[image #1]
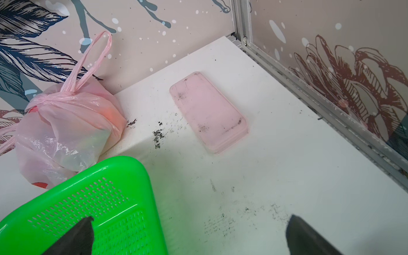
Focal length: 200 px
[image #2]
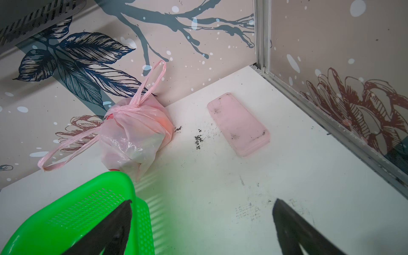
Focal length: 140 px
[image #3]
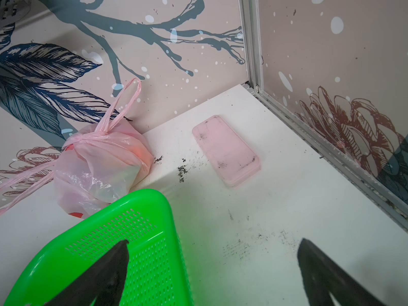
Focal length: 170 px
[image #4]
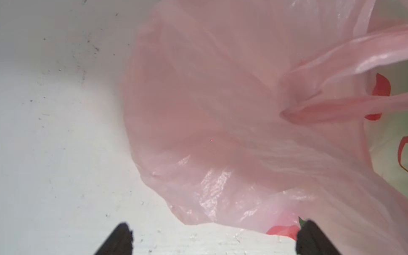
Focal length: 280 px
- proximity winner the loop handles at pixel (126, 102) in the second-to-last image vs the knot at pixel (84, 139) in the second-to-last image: the knot
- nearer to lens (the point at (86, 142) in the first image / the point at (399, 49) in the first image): the point at (399, 49) in the first image
